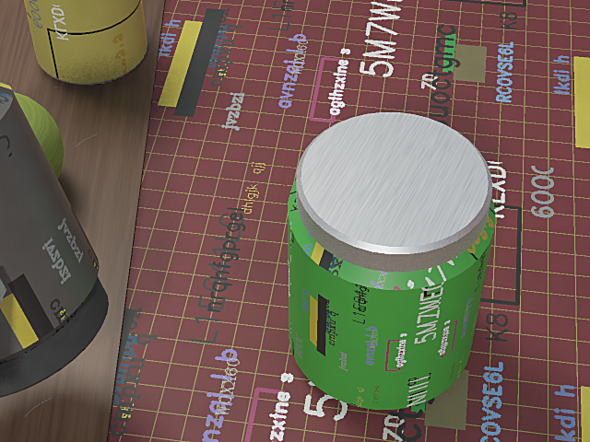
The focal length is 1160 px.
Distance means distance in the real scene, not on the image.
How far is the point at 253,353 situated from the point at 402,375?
8.2 centimetres

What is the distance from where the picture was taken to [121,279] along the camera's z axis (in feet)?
1.91

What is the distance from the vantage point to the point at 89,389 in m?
0.54

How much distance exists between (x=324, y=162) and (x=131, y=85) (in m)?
0.23

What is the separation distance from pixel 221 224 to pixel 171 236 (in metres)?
0.03

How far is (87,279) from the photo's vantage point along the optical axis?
0.46m

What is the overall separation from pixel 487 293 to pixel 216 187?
0.16 metres

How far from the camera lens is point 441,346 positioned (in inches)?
19.74

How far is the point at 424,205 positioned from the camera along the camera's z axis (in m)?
0.47

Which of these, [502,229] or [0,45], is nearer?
[502,229]

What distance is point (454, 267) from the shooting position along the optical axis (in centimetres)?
46.6

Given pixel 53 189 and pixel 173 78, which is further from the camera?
pixel 173 78

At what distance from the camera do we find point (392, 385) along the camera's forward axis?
20.18 inches

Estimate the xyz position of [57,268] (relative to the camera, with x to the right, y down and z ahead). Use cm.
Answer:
(-9.1, 1.8, 44.6)

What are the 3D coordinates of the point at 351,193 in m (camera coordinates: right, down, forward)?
(0.023, -0.011, 0.469)

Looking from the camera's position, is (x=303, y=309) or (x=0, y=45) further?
(x=0, y=45)

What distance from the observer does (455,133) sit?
49.3 cm
